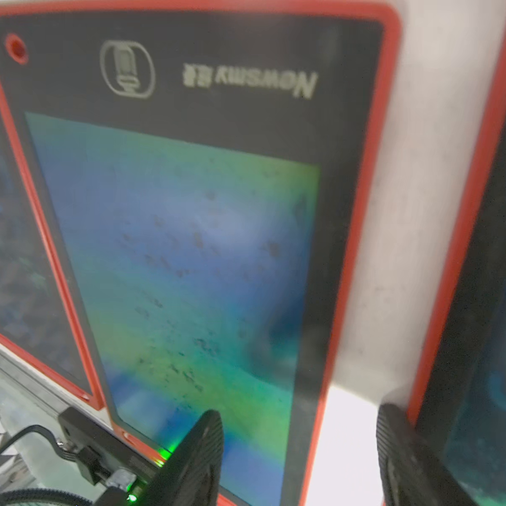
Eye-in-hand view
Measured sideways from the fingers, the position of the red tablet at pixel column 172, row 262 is 4 centimeters to the left.
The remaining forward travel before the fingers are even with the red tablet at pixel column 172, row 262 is 3 centimeters.
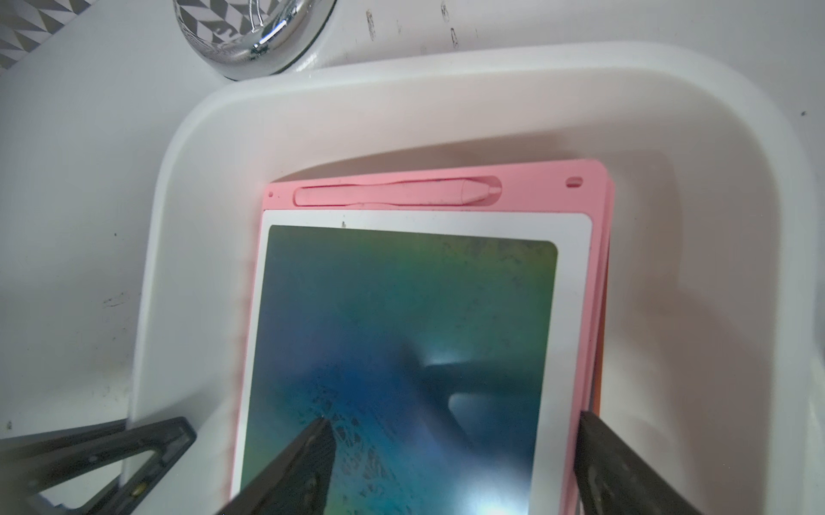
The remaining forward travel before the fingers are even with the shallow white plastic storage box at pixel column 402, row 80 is 6 centimeters.
